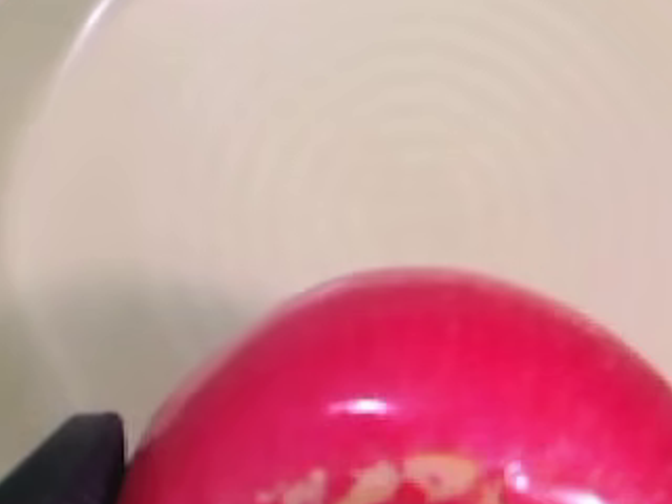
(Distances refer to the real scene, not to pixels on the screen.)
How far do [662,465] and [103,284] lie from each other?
0.135 meters

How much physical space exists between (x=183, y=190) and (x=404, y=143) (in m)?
0.045

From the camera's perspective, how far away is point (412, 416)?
93mm

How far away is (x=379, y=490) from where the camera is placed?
9.2 cm

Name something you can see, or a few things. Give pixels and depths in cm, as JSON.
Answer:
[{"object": "yellow plate", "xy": [376, 34], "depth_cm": 21.5}]

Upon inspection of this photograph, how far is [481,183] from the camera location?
0.686 ft

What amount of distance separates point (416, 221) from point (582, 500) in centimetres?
12.0

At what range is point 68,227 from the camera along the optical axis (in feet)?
0.687

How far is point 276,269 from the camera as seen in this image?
207 mm

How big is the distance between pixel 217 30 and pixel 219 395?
0.428 ft

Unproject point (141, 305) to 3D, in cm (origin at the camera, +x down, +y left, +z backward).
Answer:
(1.0, 3.8, -20.6)

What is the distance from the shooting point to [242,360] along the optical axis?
0.103 m

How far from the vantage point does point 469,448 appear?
0.092m

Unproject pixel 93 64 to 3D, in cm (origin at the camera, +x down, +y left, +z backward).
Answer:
(-3.8, 4.9, -21.4)

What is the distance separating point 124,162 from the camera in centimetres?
21.1
